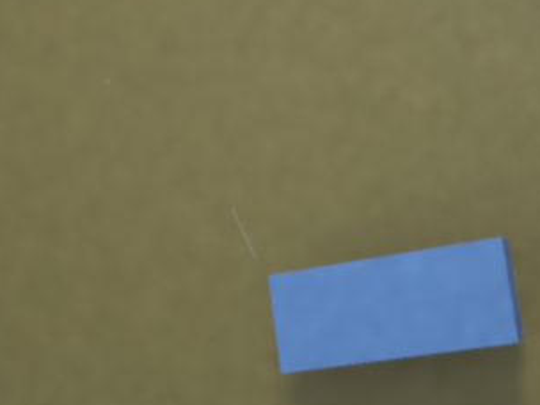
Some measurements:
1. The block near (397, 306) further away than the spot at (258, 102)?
nope
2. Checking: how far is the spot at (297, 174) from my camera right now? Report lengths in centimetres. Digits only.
23.6
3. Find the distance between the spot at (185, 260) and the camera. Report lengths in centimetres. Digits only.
24.9
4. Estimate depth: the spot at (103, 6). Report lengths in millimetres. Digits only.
272
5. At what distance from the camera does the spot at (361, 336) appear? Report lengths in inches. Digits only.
8.1
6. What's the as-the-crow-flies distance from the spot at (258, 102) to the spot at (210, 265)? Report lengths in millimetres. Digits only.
54
